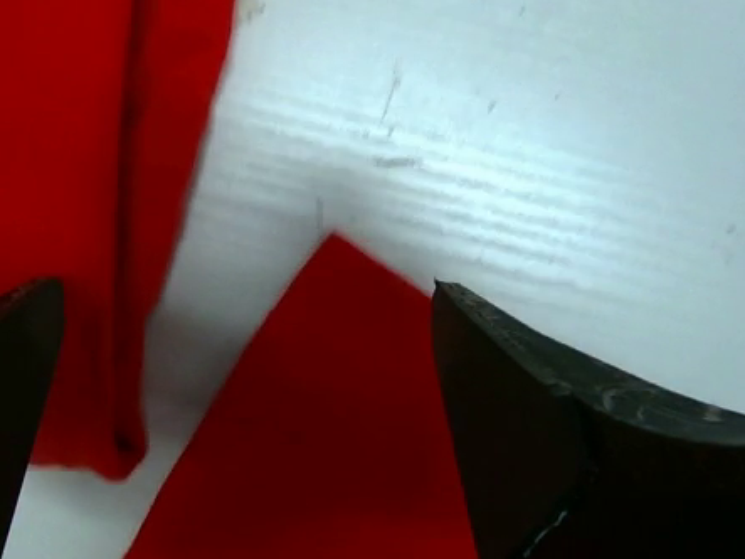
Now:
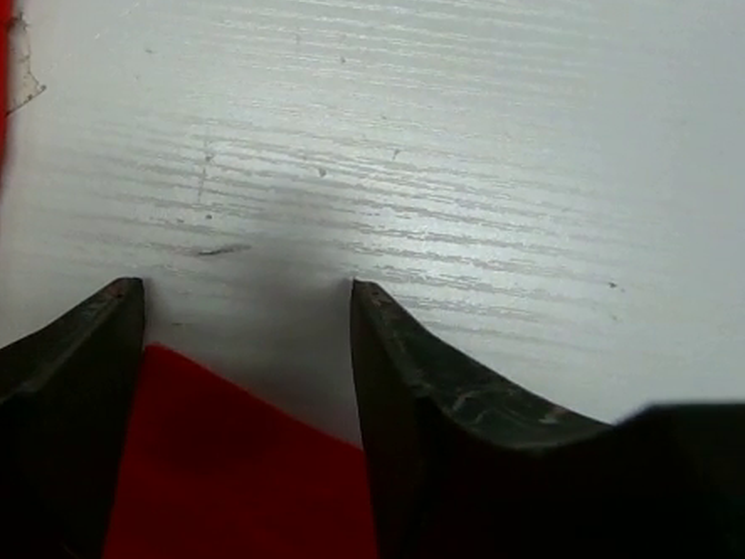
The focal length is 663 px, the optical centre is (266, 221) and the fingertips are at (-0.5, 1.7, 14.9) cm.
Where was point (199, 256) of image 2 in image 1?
[377, 165]
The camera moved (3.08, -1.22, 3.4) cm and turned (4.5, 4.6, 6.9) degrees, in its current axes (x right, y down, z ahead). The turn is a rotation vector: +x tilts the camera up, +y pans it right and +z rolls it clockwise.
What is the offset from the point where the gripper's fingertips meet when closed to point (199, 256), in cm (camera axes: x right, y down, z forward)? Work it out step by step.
Same point in image 1: (377, 165)
Lens distortion: small
Without the rotation = (377, 165) rotated by (-4.5, -4.6, -6.9) degrees = (318, 208)
Disparity in x = 318 - 199 = 119 px
Pixels from centre = 318 - 266 = 52 px
Depth = (focal length · move right - pixels from centre · move ahead) / disparity = (663 · 3.08 - 52 · 3.4) / 119 = (2042.04 - 176.8) / 119 = 1865.24 / 119 = 15.7 cm
Right of the camera = (x - centre x) · depth / focal length = (199 - 266) · 15.7 / 663 = -1.6 cm
Down from the camera = (y - centre y) · depth / focal length = (256 - 221) · 15.7 / 663 = 0.8 cm
Offset = (right, down, depth) - fingertips = (-1.6, 0.8, 15.7) - (-0.5, 1.7, 14.9) = (-1.1, -0.9, 0.8) cm
Is that point where the fingertips would close? maybe
